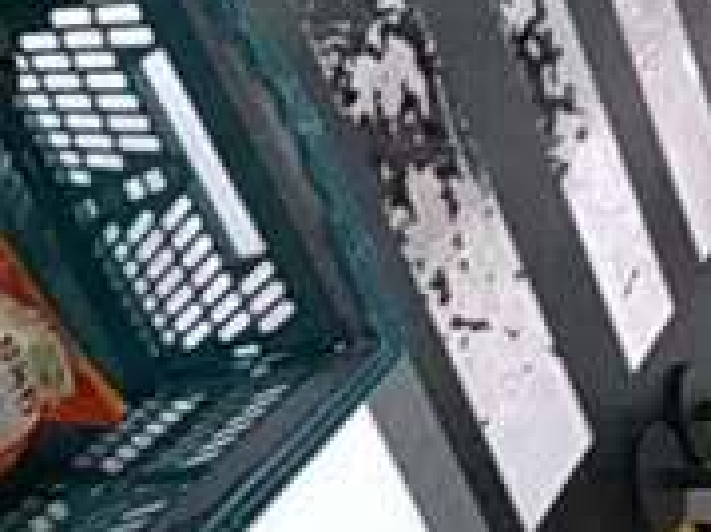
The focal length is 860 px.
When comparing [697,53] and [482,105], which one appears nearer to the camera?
[482,105]

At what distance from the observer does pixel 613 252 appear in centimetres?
254.1

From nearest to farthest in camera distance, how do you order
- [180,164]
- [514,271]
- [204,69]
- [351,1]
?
[204,69], [180,164], [351,1], [514,271]

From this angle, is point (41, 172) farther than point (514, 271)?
No

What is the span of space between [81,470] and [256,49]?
19.3 cm

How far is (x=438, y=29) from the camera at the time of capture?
2063 millimetres

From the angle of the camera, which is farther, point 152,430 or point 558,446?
point 558,446

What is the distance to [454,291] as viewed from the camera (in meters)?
1.932

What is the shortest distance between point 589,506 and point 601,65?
1335mm

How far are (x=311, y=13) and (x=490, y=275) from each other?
72.9 cm

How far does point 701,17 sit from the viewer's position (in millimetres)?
3428

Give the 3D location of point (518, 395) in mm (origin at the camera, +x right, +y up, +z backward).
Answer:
(386, -310, -2051)

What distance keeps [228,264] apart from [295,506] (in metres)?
0.190

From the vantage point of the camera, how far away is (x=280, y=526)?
47.9 centimetres

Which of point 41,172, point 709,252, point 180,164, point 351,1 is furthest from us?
point 709,252

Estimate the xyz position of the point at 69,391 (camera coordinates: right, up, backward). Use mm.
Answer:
(-115, -50, -339)

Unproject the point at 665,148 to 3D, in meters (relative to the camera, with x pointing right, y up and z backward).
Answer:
(1.041, 0.392, -2.962)

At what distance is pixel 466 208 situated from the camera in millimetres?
2023

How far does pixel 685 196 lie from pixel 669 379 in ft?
2.269

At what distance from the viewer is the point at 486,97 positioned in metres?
2.164

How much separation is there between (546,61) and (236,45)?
2251 millimetres

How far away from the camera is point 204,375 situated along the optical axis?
40.7cm

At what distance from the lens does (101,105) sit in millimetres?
360
